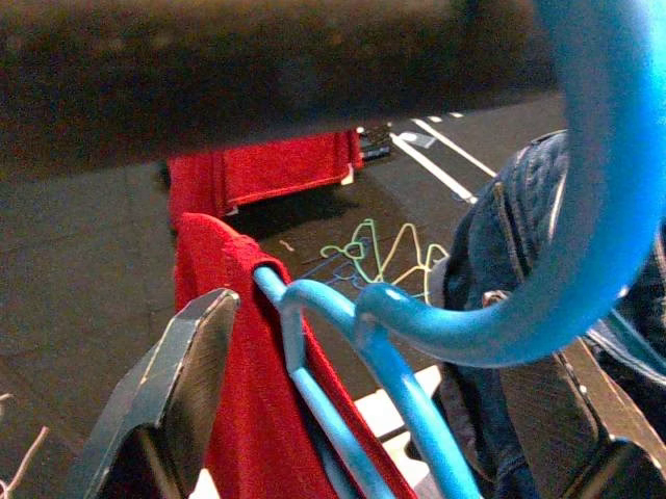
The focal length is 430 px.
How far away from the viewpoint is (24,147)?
0.206ft

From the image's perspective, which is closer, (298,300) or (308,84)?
(308,84)

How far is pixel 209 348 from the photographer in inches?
3.35

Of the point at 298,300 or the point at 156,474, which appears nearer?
the point at 156,474

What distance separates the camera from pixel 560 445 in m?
0.07

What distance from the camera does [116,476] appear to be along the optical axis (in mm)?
62

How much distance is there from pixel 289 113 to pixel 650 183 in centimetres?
5.4

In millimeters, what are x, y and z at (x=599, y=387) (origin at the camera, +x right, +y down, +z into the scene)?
(44, 23, 71)

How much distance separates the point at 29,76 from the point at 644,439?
102 mm

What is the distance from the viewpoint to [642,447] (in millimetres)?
64

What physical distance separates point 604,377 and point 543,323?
21mm

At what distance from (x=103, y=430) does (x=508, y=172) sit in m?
0.33

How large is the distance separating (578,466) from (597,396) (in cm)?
1.2

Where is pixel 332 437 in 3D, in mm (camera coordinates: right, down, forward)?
(-2, 59, 133)

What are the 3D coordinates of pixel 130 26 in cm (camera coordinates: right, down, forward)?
(-2.7, -2.9, 5.6)

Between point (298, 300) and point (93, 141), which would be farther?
point (298, 300)

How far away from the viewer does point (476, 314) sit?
76 millimetres

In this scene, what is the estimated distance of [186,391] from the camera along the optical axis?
74 millimetres

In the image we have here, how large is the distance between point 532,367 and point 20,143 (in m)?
0.09

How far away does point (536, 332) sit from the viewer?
65 mm

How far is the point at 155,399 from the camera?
69mm
